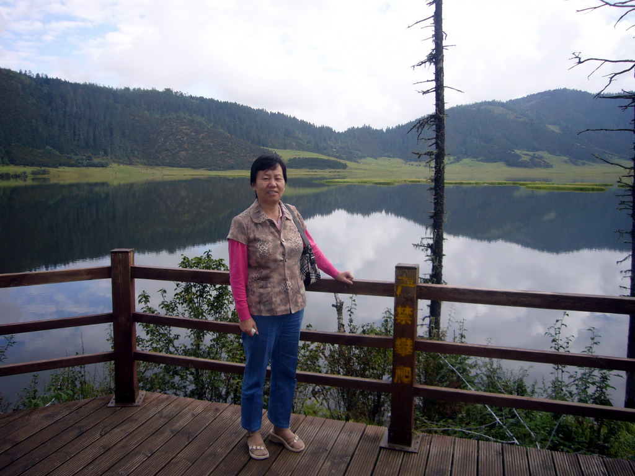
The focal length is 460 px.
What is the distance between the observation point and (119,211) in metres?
43.5

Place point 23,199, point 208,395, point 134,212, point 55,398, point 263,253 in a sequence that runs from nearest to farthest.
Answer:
point 263,253 → point 55,398 → point 208,395 → point 134,212 → point 23,199

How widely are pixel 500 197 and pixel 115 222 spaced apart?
4671 cm

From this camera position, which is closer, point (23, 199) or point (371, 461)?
point (371, 461)

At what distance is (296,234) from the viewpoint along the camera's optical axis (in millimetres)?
2801

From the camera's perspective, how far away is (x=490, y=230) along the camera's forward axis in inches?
1415

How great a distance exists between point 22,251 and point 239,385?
83.3ft

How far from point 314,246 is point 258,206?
50 cm

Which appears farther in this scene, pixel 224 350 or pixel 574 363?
pixel 224 350

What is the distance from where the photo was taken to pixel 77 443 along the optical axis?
2.95m

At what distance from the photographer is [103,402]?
11.7 ft

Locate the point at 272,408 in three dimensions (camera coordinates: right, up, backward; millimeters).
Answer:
(-285, -1082, -2924)

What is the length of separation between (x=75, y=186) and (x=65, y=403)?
256ft

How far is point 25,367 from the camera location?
331 cm

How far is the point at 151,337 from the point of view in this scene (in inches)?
262

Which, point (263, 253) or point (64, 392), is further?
point (64, 392)

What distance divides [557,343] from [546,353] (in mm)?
4400

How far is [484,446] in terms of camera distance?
2.96 meters

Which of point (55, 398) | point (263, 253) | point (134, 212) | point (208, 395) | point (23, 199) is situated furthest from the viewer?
point (23, 199)

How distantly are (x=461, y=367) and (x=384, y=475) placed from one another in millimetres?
4056

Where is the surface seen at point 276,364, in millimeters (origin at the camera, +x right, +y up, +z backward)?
(-253, -785, -2873)

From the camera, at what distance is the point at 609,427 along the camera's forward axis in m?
5.19

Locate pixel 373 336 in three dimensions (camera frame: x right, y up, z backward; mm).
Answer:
(364, -648, -3023)
